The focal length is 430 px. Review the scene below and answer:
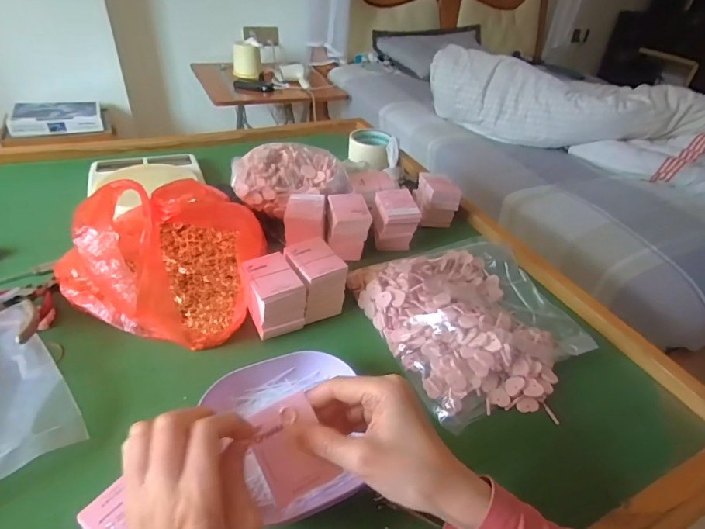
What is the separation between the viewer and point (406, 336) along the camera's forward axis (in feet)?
1.500

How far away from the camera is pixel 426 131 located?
1.377 metres

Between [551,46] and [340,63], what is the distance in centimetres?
108.7

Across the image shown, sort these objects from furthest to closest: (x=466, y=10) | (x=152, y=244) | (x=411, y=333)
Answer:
(x=466, y=10) → (x=411, y=333) → (x=152, y=244)

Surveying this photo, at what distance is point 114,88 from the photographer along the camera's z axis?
1717mm

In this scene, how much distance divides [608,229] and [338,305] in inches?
30.99

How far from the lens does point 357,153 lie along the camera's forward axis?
77.6cm

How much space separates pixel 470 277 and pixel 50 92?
1770 mm

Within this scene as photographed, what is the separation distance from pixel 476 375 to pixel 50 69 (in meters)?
1.856

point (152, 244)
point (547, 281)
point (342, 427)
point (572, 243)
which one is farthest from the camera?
point (572, 243)

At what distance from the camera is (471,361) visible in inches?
16.89

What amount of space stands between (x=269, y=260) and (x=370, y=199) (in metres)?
0.199

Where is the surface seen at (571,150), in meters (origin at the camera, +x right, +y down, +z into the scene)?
(0.675, -0.348, 1.298)

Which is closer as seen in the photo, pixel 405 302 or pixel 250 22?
pixel 405 302

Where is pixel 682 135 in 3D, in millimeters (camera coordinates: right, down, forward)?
(946, -370, 1199)

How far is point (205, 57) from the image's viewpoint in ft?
6.664

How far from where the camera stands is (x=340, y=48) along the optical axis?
6.005ft

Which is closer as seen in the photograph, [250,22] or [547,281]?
[547,281]

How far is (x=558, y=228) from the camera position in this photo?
42.95 inches

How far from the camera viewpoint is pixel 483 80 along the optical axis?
1.343 meters

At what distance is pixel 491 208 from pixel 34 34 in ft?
5.360

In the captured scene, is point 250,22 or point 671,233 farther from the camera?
point 250,22

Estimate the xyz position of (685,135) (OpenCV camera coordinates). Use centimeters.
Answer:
(95.0, -36.8, 119.2)
